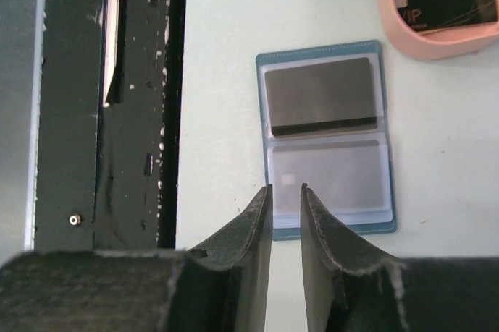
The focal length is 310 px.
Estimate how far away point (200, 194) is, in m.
0.27
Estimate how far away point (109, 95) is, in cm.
27.8
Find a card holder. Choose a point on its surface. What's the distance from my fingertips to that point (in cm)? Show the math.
Where the fingertips would meet: at (285, 194), depth ≈ 14.9 cm
Card holder: at (321, 85), depth ≈ 25.8 cm
Forward = object depth - fingertip depth = 25.8 - 14.9 = 10.9 cm
Right of the fingertips ≈ 2.9 cm
Down from the fingertips ≈ -7.7 cm
Straight-line distance = sqrt(forward^2 + right^2 + down^2) = sqrt(10.9^2 + 2.9^2 + (-7.7)^2) = 13.7 cm
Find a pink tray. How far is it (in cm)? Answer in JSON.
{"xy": [479, 35], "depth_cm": 24.7}
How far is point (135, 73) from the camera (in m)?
0.28
